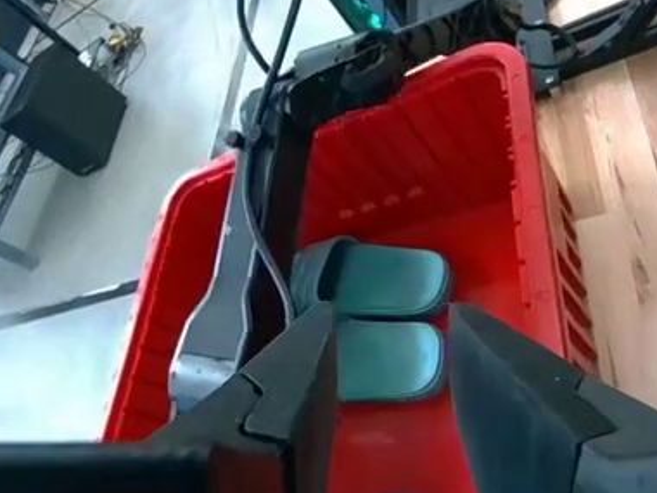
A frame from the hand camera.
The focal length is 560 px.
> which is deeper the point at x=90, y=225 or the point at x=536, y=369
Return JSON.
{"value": "point at x=90, y=225"}
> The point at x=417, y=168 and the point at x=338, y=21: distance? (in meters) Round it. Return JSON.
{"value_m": 2.4}
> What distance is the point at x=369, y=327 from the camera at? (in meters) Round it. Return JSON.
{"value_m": 0.6}
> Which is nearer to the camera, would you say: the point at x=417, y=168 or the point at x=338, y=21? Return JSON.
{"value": "point at x=417, y=168"}
